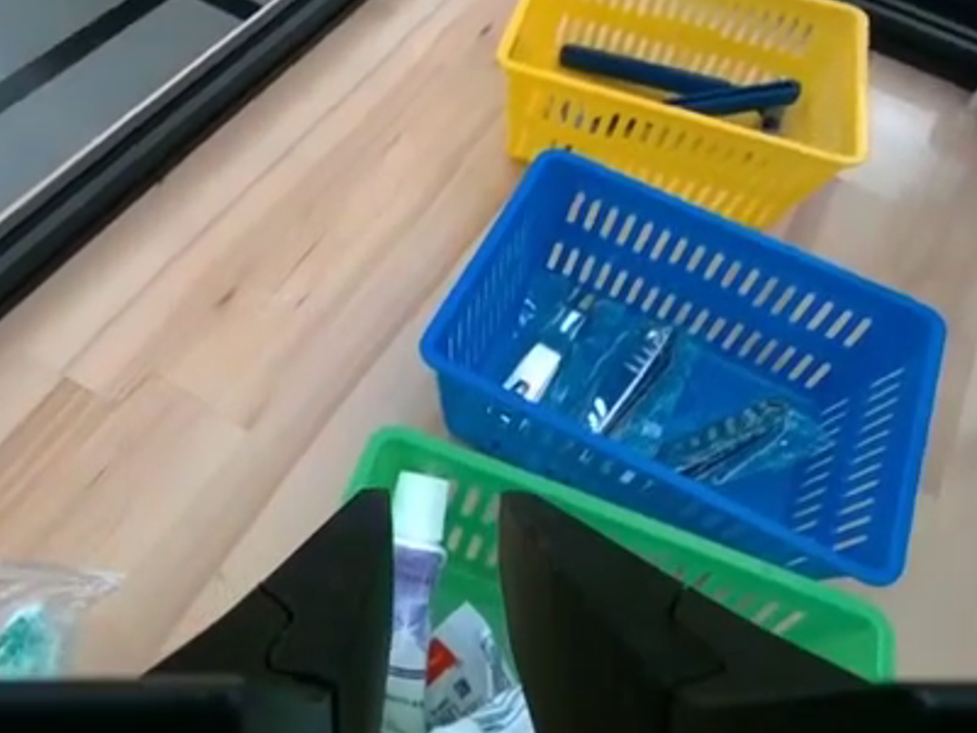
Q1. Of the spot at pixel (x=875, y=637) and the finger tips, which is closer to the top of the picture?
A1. The finger tips

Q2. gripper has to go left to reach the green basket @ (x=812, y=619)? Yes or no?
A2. No

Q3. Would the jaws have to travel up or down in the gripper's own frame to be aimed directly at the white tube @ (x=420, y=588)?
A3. Down

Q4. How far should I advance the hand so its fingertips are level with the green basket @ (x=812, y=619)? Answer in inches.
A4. 4 inches

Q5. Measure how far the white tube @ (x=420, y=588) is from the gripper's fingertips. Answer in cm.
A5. 12 centimetres

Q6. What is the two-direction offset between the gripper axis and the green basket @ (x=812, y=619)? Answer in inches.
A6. Right by 4 inches; down by 3 inches

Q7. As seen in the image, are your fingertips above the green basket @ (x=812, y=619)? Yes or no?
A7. Yes

